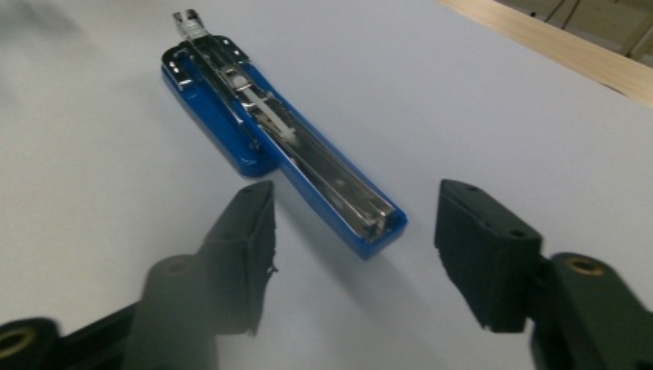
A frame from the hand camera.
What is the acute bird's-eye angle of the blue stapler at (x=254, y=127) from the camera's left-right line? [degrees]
51

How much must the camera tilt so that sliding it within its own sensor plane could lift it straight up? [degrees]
53

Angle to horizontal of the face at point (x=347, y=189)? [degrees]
11

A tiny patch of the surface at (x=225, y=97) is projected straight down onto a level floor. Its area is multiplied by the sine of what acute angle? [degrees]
23

